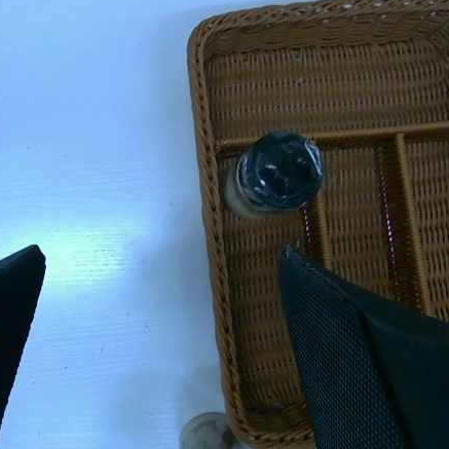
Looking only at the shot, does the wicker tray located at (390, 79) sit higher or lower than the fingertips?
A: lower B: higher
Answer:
B
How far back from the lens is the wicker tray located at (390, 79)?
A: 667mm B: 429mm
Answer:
B
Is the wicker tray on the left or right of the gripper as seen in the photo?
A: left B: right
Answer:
B
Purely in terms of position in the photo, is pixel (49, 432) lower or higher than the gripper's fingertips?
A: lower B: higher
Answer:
A
